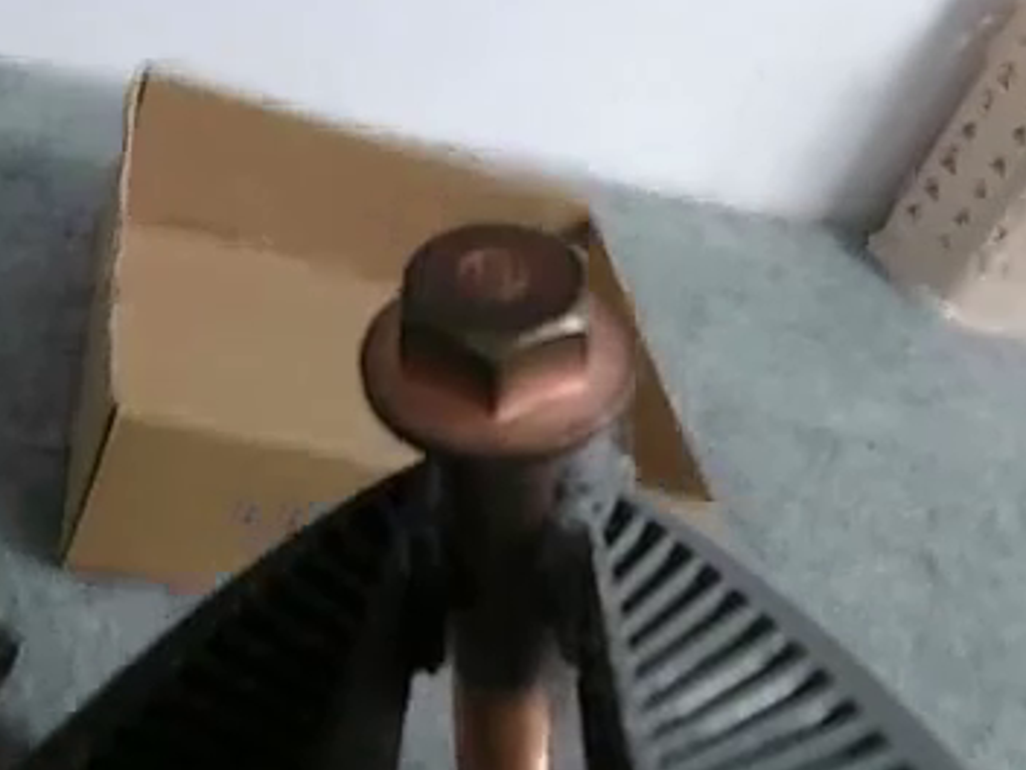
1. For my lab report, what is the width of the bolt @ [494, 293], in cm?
Somewhere near 1.4cm.
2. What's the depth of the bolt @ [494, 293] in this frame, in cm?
The bolt @ [494, 293] sits about 9.8cm away.
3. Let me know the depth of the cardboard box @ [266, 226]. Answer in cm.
Somewhere near 42.8cm.
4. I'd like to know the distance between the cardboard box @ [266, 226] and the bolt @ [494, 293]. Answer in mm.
I get 341mm.
